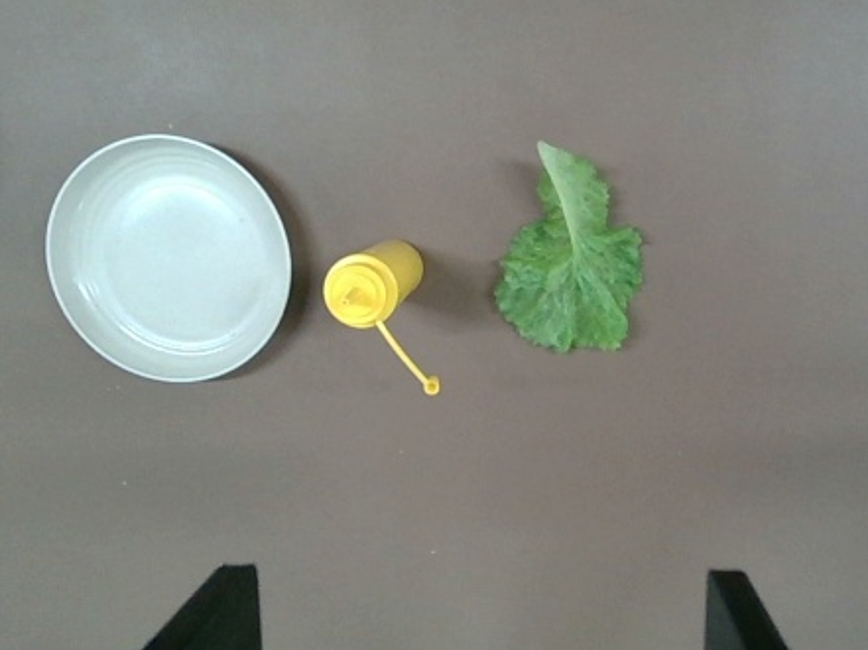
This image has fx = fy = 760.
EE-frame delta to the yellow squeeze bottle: Left by 9.5 cm; up by 3.8 cm; forward by 32.2 cm.
